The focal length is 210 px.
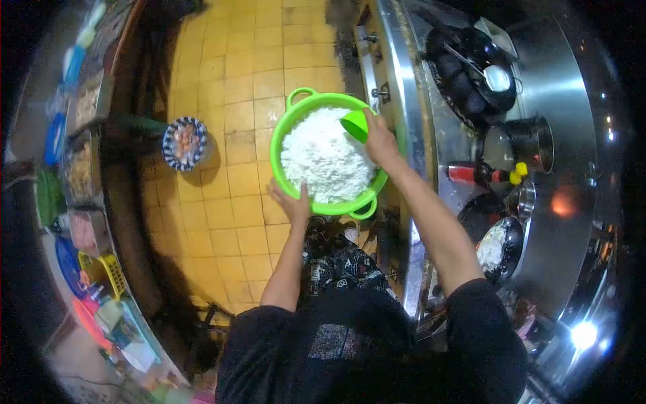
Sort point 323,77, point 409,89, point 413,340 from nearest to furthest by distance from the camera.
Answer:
1. point 413,340
2. point 409,89
3. point 323,77

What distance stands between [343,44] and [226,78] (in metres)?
0.794

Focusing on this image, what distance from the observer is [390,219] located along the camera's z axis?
79.7 centimetres

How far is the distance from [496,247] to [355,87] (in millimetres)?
1182

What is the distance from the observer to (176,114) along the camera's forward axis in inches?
41.03

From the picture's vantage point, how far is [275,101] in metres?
1.151

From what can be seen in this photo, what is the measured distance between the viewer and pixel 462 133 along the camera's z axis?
583 millimetres

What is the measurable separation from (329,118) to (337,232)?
2.671 feet

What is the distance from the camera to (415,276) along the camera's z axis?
23.61 inches

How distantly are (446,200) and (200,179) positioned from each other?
4.326ft

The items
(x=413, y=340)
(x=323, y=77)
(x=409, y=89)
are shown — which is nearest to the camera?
(x=413, y=340)

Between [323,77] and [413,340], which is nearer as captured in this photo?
[413,340]

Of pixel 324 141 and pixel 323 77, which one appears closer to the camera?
pixel 324 141

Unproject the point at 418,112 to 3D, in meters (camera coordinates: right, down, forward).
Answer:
(0.296, -0.259, 0.524)

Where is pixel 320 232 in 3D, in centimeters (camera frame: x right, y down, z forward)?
(0.9, 18.1, 114.3)

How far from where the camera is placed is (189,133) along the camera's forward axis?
35.59 inches

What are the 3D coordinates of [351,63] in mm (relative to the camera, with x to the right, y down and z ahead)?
(204, -863, 1097)

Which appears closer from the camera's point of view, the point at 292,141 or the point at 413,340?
the point at 413,340

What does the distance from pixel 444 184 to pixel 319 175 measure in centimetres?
42.7

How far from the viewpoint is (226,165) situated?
1180 millimetres

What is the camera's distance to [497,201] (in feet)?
2.024

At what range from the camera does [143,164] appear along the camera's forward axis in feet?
3.582

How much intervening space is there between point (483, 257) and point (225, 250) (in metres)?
1.447
